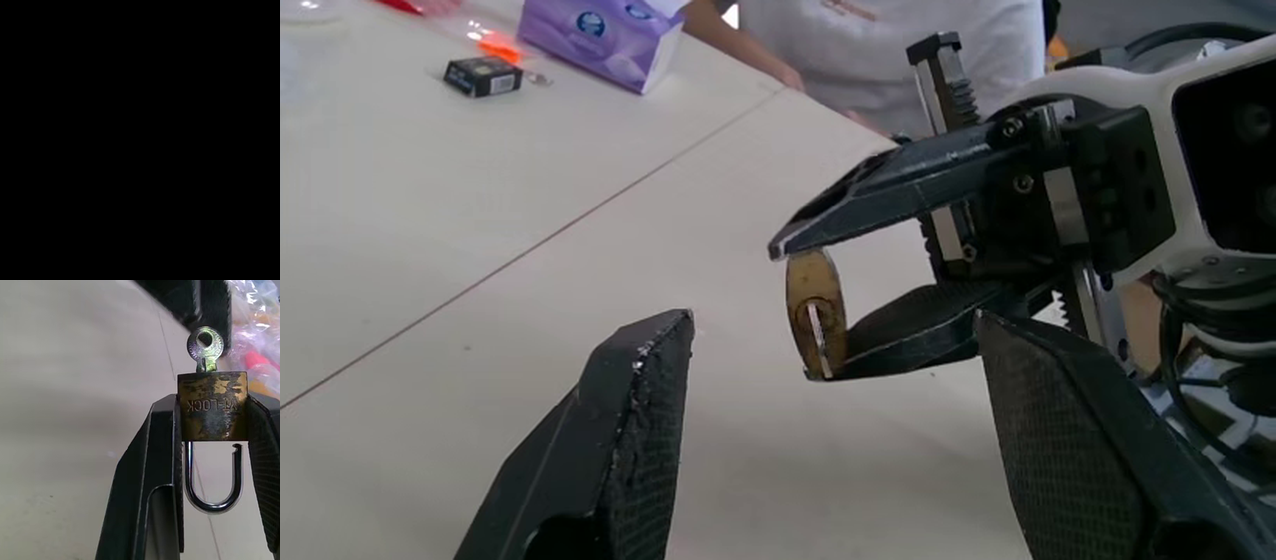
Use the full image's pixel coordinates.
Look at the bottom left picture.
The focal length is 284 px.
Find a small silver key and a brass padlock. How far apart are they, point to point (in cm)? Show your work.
Small silver key: pixel (204, 347), depth ≈ 10.0 cm
Brass padlock: pixel (212, 405), depth ≈ 9.3 cm
Gap in the image plane ≈ 2.0 cm
Depth gap = 10.0 - 9.3 = 0.7 cm
Straight-line distance = √(gap in the image plane² + depth gap²) = √(2.0² + 0.7²) = 2.1 cm
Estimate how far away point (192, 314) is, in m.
0.104
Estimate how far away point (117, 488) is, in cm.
6.1
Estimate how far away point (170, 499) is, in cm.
6.0
